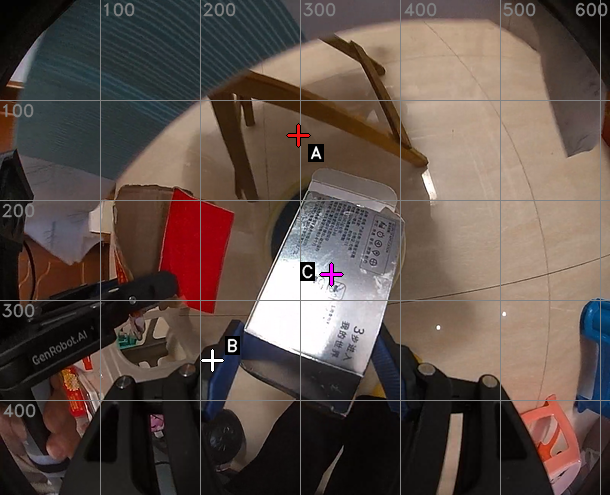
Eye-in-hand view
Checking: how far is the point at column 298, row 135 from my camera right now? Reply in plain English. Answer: Roughly 0.642 metres.
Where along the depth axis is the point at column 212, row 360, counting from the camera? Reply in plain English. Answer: 0.077 metres from the camera.
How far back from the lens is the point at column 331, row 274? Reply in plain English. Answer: 0.113 metres.
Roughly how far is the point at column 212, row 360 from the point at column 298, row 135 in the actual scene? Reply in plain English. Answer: Roughly 0.708 metres.
